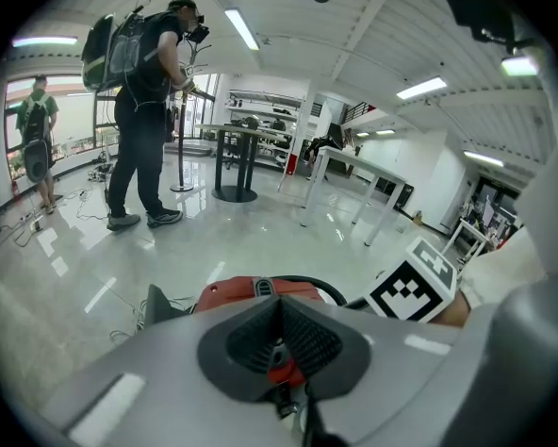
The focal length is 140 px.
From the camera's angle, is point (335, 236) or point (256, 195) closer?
point (335, 236)

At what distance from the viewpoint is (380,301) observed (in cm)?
10.9

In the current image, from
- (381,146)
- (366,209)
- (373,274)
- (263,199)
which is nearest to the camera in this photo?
(373,274)

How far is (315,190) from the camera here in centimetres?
120.2

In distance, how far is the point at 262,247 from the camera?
0.98 metres

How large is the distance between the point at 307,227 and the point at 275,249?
494 mm

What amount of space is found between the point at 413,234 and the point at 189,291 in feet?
11.16

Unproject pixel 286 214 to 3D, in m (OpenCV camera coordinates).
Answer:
(0.074, -0.095, 1.504)

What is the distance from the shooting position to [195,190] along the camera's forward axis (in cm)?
157.1

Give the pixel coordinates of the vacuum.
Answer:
(258, 288)

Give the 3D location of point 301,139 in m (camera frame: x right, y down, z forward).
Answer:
(0.575, -2.225, 3.453)

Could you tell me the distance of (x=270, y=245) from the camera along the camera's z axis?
1.02 m

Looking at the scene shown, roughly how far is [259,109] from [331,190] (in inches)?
99.88

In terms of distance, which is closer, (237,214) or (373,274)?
(373,274)

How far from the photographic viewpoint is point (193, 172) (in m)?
2.18

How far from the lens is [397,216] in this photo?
2942mm

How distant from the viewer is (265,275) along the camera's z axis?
30.79 inches

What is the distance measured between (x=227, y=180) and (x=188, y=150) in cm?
270.9
